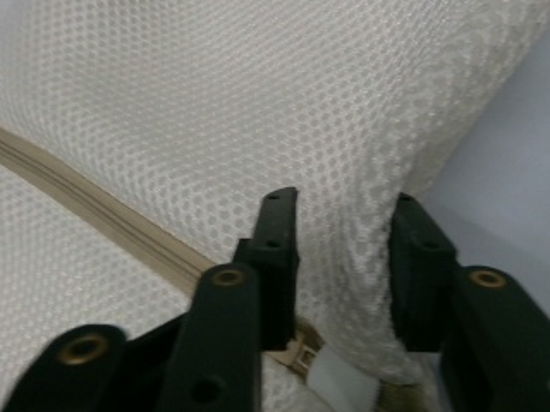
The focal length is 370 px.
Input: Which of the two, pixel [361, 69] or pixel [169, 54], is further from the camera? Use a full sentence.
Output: In this photo, of pixel [361, 69] and pixel [169, 54], the more distant one is pixel [169, 54].
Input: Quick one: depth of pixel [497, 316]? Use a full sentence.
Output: The camera sees pixel [497, 316] at a depth of 57mm.
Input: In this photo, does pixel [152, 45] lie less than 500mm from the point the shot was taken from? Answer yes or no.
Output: yes
